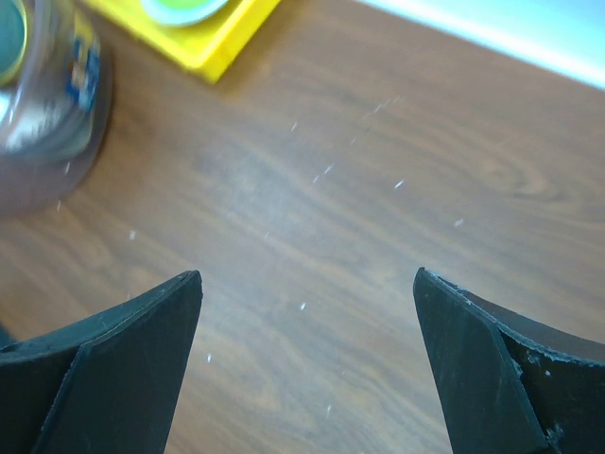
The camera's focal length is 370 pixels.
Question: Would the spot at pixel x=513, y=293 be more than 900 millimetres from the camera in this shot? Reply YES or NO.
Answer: NO.

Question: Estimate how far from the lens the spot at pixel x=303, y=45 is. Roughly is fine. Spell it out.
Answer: Five hundred forty-four millimetres.

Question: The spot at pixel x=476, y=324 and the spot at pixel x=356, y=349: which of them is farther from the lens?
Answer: The spot at pixel x=356, y=349.

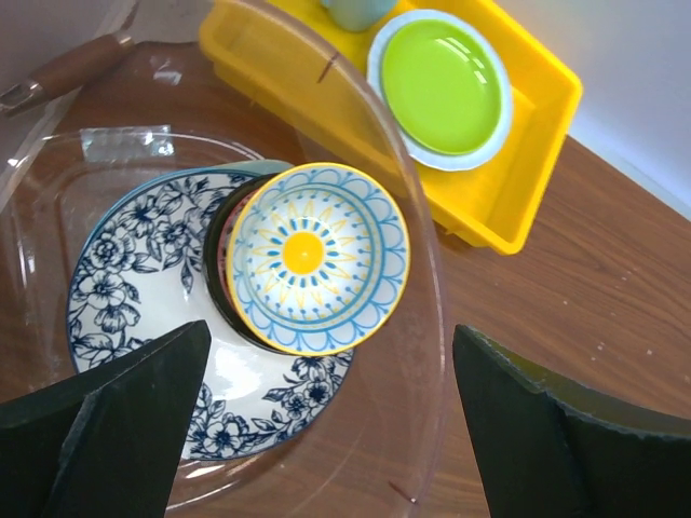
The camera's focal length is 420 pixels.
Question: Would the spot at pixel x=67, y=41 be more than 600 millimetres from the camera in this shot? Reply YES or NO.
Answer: NO.

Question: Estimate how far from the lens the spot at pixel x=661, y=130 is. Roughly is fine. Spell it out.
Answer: Five hundred forty millimetres.

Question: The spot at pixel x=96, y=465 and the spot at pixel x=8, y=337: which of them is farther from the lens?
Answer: The spot at pixel x=8, y=337.

